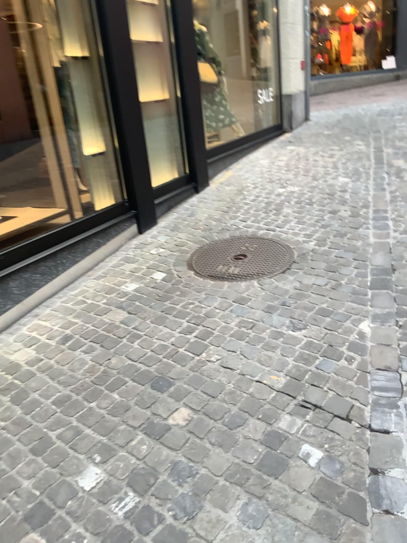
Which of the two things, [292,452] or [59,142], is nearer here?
[292,452]

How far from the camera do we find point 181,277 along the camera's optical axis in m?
3.16

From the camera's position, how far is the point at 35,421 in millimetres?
2046

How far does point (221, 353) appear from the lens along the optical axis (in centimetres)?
234

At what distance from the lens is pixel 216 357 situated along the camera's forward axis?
232 centimetres

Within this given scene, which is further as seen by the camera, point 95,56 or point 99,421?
point 95,56

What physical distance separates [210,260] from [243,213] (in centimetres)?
92

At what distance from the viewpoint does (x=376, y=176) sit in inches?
183

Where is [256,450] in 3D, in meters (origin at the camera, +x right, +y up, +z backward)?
(0.20, -0.68, -1.78)

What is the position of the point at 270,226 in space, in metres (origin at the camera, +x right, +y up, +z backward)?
(0.54, 0.36, -3.80)

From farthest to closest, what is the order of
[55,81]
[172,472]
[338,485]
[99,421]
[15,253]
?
[55,81]
[15,253]
[99,421]
[172,472]
[338,485]

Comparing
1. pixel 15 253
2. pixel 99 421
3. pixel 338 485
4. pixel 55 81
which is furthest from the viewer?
pixel 55 81

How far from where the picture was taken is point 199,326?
2579mm

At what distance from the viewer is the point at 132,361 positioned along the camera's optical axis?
7.74ft

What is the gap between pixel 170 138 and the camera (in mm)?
4500

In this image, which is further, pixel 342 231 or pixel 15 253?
pixel 342 231

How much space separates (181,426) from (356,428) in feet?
2.27

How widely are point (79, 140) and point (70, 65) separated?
23.0 inches

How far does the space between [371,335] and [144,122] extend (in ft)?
9.10

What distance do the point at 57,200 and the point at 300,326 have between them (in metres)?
2.47

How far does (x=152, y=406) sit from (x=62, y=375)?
0.55 metres

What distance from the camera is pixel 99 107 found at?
3708 mm

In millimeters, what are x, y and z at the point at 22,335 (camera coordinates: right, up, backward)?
(-1046, -369, -2713)
